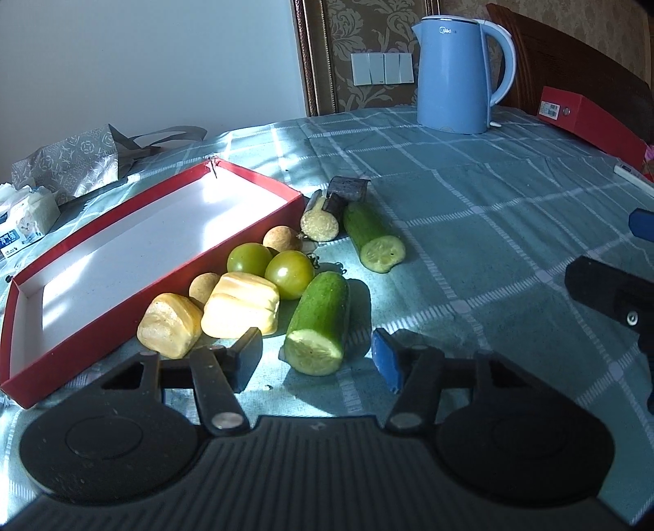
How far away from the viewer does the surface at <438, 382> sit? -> 7.5 centimetres
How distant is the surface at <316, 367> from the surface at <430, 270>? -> 11.9 centimetres
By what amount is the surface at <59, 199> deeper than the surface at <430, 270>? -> 21.4 centimetres
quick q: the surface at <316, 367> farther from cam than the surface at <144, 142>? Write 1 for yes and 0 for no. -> 0
